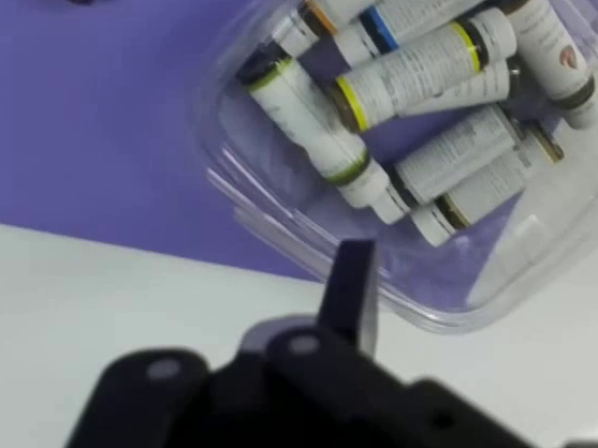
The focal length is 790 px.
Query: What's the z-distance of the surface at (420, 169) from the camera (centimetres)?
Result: Around 34.8 centimetres
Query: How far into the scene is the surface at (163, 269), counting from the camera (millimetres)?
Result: Around 394 millimetres
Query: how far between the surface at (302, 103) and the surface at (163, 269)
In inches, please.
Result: Around 4.7 inches
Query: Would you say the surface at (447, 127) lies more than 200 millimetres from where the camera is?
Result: Yes
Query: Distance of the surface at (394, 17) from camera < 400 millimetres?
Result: Yes
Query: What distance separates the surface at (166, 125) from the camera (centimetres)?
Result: Around 35.2 centimetres
